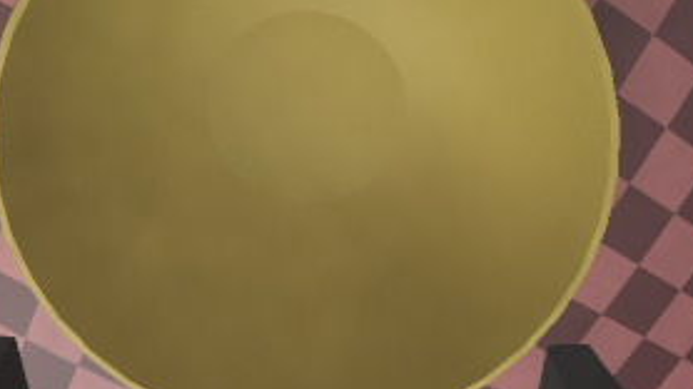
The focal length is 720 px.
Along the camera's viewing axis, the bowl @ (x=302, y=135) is 29.2 centimetres out.
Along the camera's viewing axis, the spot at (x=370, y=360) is 27.5 centimetres out.
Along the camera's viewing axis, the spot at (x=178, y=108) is 28.3 centimetres out.
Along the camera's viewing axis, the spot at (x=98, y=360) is 23.7 centimetres out.
